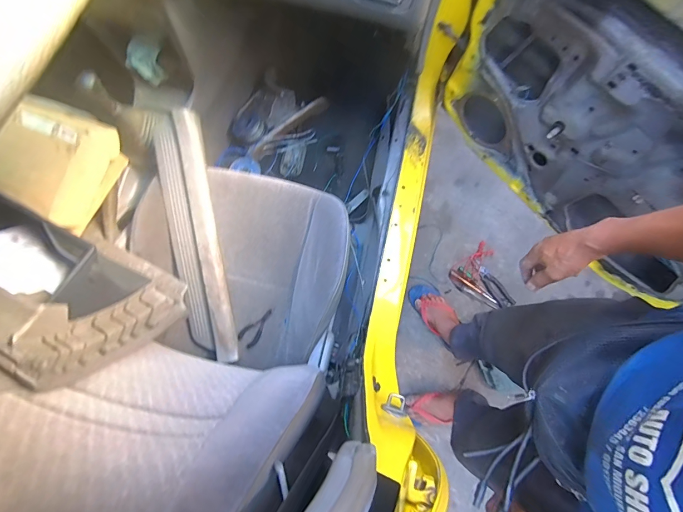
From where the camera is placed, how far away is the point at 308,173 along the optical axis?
3.745ft

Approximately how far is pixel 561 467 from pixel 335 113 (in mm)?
1107

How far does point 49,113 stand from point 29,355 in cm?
55.0

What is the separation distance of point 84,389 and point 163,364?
0.137m

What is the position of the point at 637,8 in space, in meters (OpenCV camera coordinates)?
(0.464, -0.389, 0.556)

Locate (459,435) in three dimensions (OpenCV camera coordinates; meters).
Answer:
(0.299, 0.455, 0.898)

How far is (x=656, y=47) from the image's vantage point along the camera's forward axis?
0.557 m

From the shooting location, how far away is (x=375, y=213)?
102.6 cm

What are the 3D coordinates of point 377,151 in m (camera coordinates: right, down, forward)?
(0.109, -0.314, 1.066)

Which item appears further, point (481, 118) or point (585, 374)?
point (481, 118)

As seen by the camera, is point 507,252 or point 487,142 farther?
point 507,252

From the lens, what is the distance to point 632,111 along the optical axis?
629 mm

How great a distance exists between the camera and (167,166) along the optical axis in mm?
828

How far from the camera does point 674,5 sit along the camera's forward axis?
1288 mm

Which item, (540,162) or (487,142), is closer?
(540,162)

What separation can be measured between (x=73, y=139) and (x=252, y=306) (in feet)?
1.656

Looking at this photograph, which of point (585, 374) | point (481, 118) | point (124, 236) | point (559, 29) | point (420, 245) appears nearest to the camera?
point (585, 374)

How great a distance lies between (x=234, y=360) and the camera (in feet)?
2.716

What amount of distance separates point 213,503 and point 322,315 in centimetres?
48.6

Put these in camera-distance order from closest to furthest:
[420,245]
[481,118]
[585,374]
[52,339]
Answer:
[585,374] < [52,339] < [481,118] < [420,245]

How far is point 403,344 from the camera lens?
4.009 ft

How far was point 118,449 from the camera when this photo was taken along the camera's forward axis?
45.0cm

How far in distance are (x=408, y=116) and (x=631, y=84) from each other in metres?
0.607
